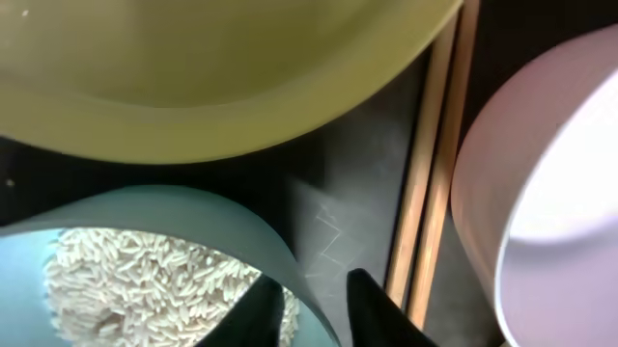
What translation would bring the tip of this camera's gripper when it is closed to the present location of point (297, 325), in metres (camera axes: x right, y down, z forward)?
(-0.004, 0.024, 0.023)

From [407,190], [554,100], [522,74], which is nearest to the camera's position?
[554,100]

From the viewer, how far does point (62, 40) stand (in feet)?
0.294

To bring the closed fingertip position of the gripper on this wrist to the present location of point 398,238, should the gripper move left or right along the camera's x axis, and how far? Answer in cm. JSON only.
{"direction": "right", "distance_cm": 3.7}

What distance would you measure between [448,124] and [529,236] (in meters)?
0.072

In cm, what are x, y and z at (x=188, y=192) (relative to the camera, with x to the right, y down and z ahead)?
(-4.0, 0.6, 10.2)

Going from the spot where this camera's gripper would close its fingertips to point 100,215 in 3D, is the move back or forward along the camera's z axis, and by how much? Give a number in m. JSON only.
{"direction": "back", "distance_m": 0.020}

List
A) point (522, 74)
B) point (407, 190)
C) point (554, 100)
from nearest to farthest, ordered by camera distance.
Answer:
point (554, 100), point (522, 74), point (407, 190)

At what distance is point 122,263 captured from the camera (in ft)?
0.349

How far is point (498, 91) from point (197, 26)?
0.325ft

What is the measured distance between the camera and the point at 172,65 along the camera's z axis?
9.3 centimetres

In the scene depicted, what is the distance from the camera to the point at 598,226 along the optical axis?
13.7 centimetres

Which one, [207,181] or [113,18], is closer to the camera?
[113,18]

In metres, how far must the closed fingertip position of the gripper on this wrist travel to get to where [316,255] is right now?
0.036

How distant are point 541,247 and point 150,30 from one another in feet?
0.579

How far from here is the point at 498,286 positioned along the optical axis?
0.081 metres

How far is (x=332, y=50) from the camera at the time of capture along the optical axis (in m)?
0.094

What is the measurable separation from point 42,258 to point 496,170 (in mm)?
146

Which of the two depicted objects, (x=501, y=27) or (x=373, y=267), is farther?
(x=373, y=267)

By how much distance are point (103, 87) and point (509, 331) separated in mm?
138

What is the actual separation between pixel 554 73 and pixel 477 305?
0.382ft

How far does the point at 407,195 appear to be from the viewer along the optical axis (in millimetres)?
122

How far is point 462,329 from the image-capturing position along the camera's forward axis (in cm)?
16.0

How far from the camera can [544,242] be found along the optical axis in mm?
141

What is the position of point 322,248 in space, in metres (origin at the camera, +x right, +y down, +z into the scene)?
(0.004, 0.031, 0.130)

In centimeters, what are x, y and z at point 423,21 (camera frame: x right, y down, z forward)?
(3.0, -4.1, 8.3)

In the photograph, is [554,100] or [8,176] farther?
[8,176]
